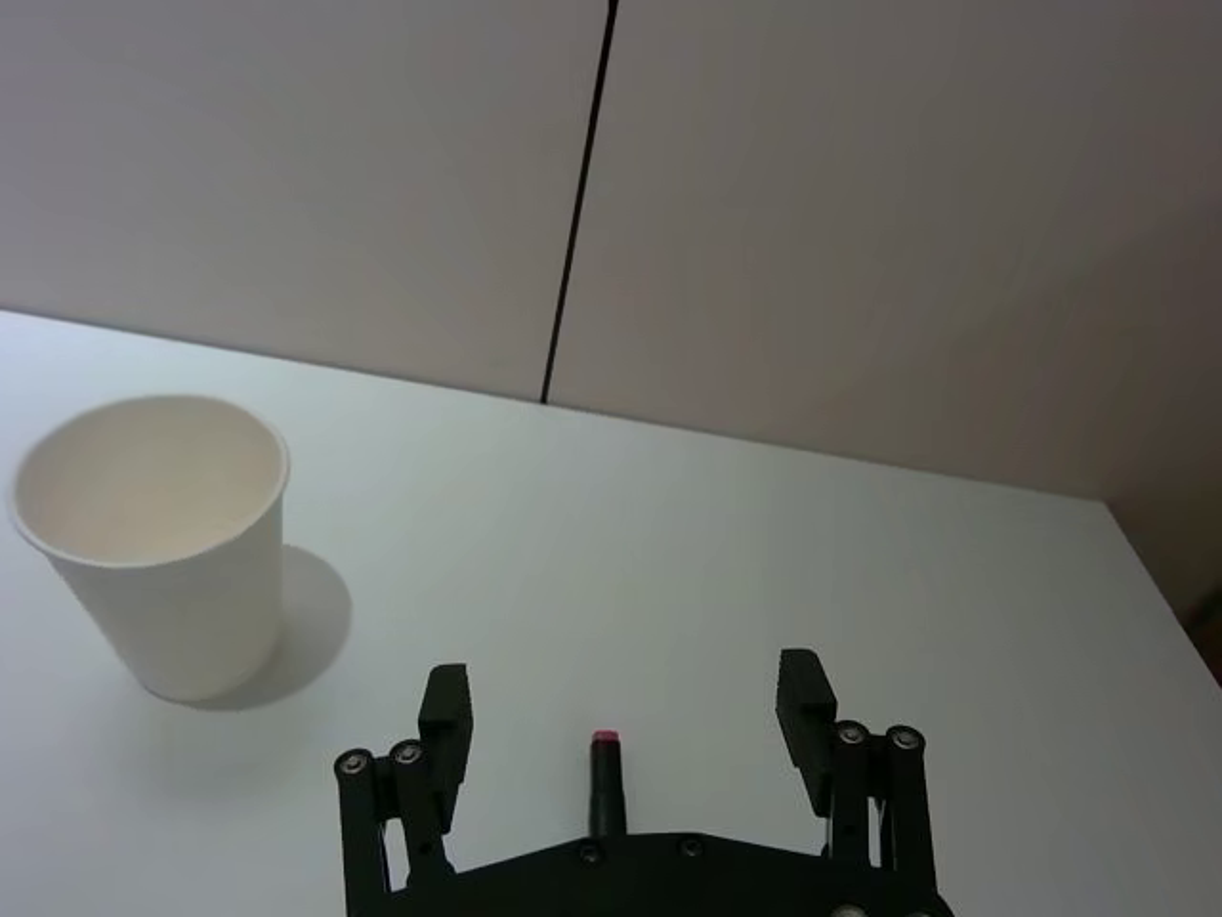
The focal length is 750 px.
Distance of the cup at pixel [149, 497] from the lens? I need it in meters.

0.311

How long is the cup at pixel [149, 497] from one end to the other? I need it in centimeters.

12.4

